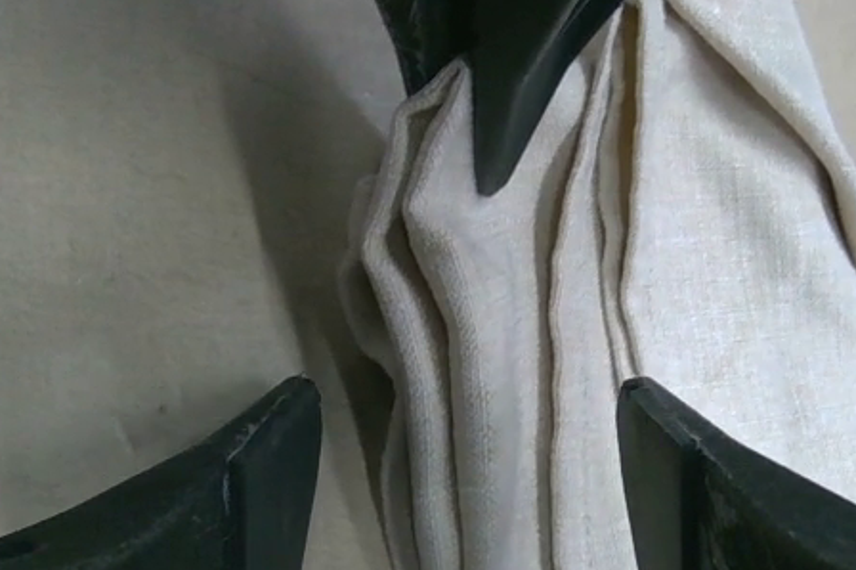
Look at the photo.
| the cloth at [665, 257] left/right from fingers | 46 millimetres right |
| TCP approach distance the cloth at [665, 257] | 50 millimetres |
